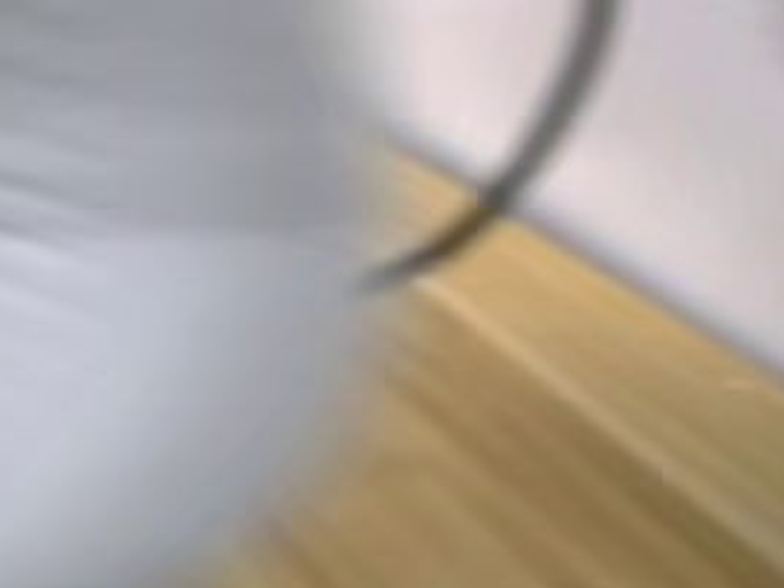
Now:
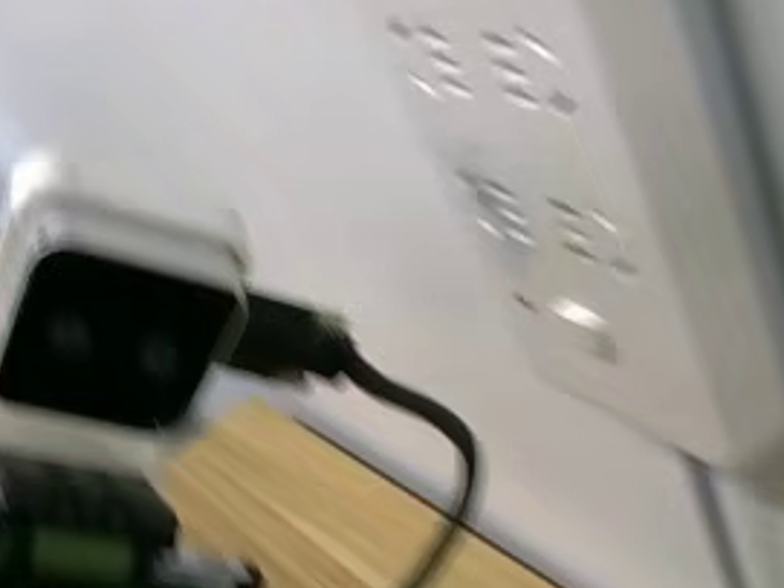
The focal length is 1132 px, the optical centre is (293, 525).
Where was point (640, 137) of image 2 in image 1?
out of view
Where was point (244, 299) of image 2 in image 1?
out of view
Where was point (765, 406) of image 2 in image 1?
out of view
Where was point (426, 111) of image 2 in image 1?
out of view
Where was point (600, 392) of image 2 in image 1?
out of view
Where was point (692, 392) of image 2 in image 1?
out of view
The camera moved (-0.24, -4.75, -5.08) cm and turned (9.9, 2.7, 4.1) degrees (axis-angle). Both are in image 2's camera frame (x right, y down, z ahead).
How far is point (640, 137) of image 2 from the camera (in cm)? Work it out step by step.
Same point in image 1: out of view, so can't triangulate
Depth ~ 21.5 cm
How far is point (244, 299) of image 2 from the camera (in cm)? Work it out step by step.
Same point in image 1: out of view, so can't triangulate
Depth ~ 21.9 cm
